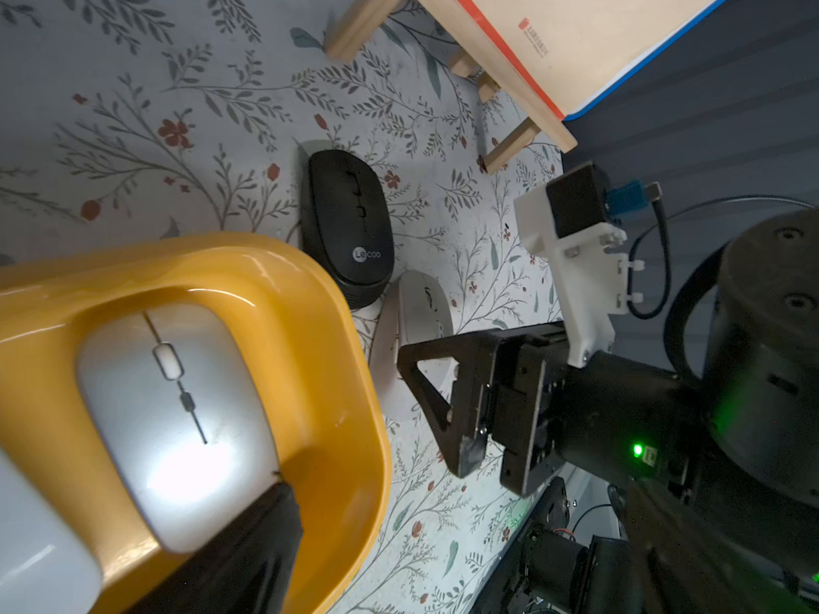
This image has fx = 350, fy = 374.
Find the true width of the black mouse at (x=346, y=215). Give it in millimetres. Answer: approximately 56 mm
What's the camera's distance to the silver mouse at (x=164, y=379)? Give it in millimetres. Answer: approximately 149 mm
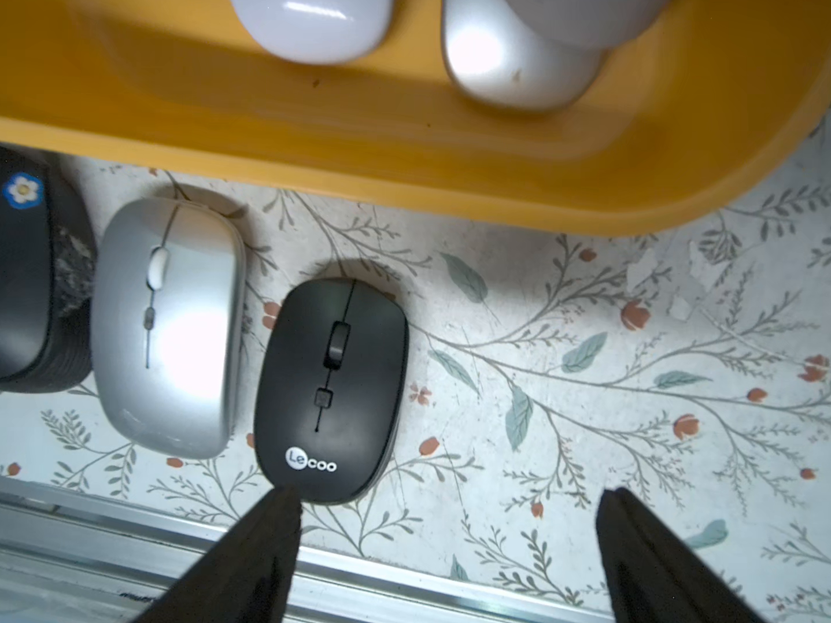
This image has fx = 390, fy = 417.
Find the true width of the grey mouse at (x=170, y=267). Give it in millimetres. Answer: approximately 57 mm
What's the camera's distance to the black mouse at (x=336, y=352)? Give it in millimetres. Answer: approximately 156 mm
